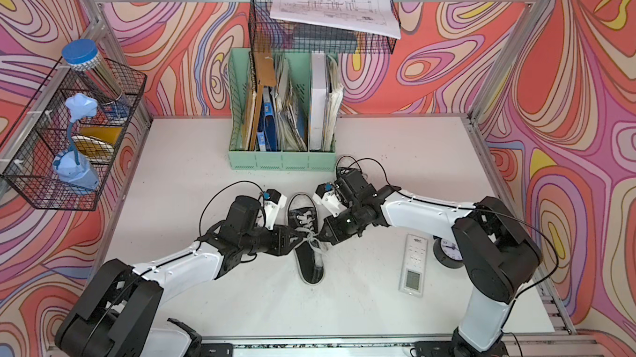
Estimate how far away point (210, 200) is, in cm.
77.7
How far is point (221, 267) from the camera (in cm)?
63.2
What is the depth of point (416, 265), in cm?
87.3
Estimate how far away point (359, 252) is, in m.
0.91
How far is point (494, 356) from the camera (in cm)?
74.8
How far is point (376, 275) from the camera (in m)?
0.87
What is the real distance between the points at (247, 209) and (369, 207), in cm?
24.9
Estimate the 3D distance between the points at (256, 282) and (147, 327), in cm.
45.0
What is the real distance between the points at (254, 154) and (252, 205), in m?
0.33
